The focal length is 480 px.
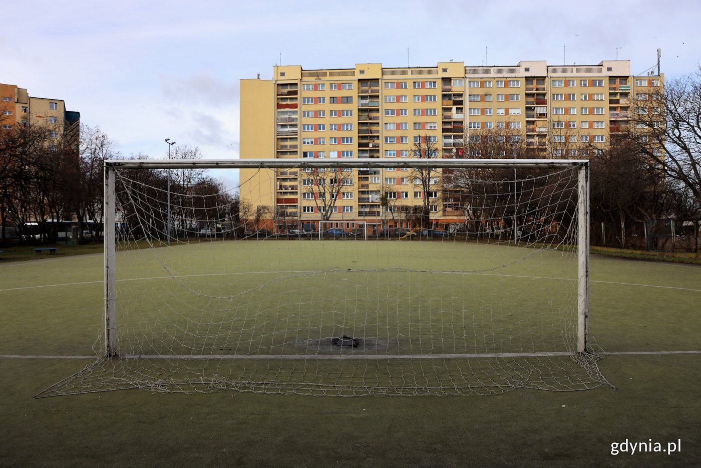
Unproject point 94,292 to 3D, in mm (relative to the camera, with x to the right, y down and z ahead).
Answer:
(-6006, 1371, 11367)

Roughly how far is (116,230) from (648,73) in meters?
89.1

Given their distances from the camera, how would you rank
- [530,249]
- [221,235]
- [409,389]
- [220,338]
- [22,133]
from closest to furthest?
[409,389] < [220,338] < [221,235] < [530,249] < [22,133]

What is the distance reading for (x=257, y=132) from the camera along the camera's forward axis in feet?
257

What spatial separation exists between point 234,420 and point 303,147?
75314 mm

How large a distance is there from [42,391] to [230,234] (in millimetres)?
11629

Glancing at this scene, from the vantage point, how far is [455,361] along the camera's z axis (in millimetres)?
5727

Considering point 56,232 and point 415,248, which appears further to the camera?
point 56,232

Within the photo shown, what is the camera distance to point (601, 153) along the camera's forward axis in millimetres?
30328

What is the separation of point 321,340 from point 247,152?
7512 centimetres

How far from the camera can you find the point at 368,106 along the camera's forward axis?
77.1 meters

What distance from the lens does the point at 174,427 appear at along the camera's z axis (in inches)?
150

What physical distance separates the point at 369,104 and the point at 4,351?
245 ft

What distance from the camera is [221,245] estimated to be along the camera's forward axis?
28078 mm

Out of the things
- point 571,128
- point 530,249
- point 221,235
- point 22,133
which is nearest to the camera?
point 221,235

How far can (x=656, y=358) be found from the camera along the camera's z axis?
5723 mm

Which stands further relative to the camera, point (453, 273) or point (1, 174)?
point (1, 174)

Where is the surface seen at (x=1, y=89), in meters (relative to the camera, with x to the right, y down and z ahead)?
(-52.44, -21.72, 72.75)

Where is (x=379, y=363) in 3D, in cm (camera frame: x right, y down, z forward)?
(33, 150, 562)

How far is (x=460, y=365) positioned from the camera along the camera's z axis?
5.55 meters

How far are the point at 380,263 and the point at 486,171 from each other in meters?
16.1

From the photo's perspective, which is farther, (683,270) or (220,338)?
(683,270)

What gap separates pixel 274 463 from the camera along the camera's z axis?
320 cm
